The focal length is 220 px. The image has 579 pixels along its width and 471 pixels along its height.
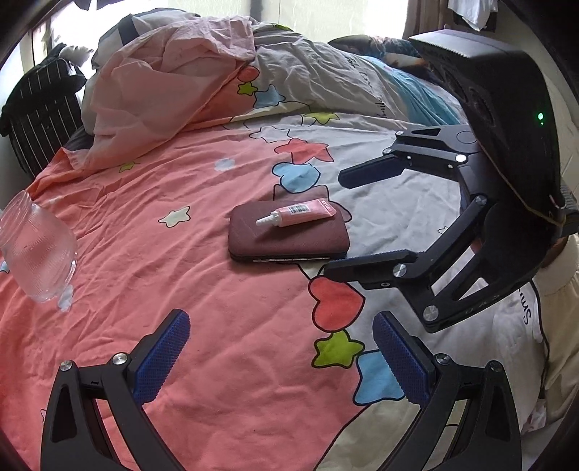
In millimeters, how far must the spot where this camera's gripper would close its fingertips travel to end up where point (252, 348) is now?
41

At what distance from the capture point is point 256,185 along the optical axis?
241mm

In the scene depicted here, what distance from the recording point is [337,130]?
34.8cm

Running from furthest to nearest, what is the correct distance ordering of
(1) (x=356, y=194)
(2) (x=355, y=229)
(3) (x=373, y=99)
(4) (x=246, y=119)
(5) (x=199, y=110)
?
1. (3) (x=373, y=99)
2. (4) (x=246, y=119)
3. (5) (x=199, y=110)
4. (1) (x=356, y=194)
5. (2) (x=355, y=229)

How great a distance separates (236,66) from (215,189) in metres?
0.293

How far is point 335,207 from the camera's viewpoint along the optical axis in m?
0.215

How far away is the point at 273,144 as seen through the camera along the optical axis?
11.91 inches

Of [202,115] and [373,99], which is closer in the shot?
[202,115]

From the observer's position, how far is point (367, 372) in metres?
0.136

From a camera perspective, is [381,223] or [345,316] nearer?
[345,316]

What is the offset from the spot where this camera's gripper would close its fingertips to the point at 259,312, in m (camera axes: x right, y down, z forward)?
(-0.015, 0.012, 0.028)

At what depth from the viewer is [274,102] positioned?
345 mm

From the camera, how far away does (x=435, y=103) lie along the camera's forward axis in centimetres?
45.2

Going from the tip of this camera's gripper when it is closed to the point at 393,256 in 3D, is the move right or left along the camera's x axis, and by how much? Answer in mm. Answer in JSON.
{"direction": "right", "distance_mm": 58}

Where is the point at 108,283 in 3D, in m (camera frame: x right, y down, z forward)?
(-0.160, 0.032, 0.159)

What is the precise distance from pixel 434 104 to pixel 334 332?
0.732 metres

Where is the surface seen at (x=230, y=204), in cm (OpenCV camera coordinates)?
(-5.2, -4.5, 22.2)

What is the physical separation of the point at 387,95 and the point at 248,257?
53.6cm

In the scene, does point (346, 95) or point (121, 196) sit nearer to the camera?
point (121, 196)

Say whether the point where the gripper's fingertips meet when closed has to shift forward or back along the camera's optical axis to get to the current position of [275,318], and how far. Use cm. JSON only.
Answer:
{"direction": "forward", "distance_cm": 2.6}

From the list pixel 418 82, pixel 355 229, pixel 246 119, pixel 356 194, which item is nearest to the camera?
pixel 355 229

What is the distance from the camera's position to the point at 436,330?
0.256 feet

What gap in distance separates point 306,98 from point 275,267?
360 mm

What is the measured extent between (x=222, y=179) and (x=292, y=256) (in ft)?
0.432

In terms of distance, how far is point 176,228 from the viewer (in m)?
0.198

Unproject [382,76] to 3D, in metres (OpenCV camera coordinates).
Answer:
(0.264, -0.446, 0.407)

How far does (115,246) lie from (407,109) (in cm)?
67.6
